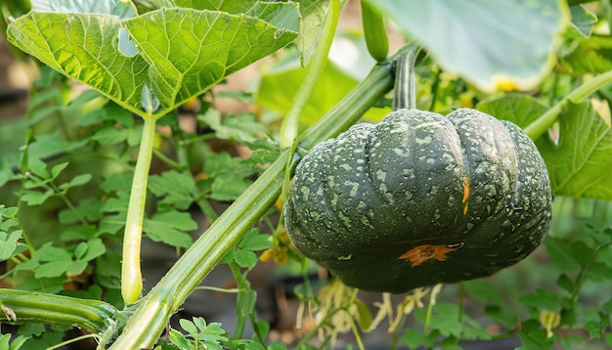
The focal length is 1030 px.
Based on the photo, the length of the green pumpkin is estimated at 17 cm.
The longest side of the plant stalk at <137, 217> is approximately 12 cm.
Looking at the pumpkin stem and the green pumpkin, what sits nearer the lens is the green pumpkin.
